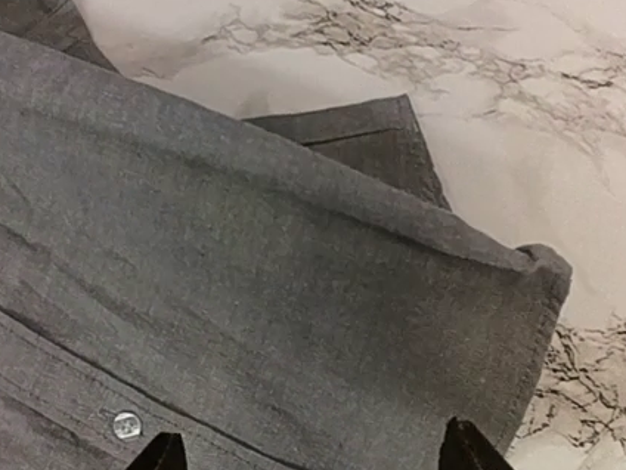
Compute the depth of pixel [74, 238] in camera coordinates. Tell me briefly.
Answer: Maybe 19.6 cm.
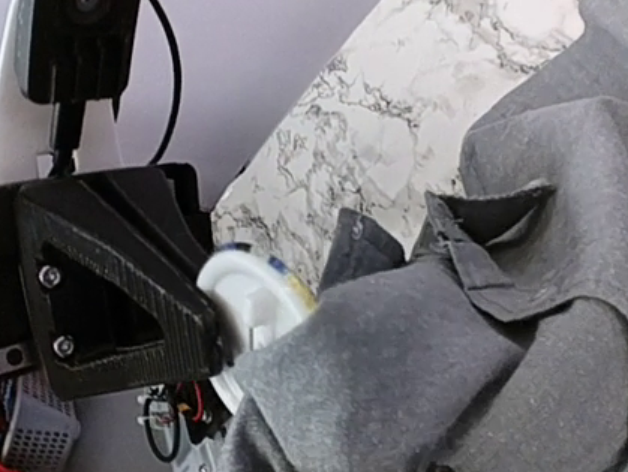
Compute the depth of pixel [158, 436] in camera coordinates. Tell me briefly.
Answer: Maybe 47.2 cm.
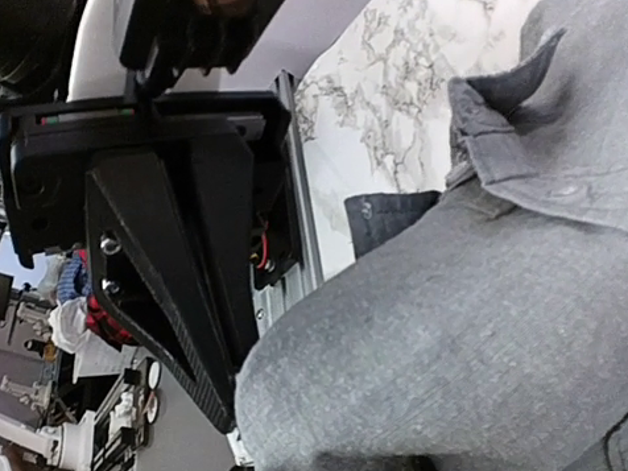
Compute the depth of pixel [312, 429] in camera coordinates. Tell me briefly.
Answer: Maybe 8.5 cm.
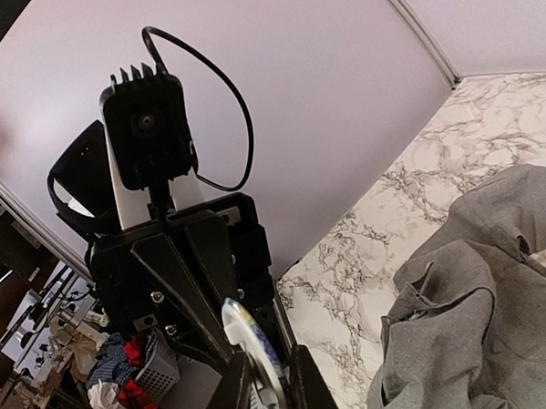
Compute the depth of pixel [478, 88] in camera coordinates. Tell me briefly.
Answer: Maybe 58.0 cm.
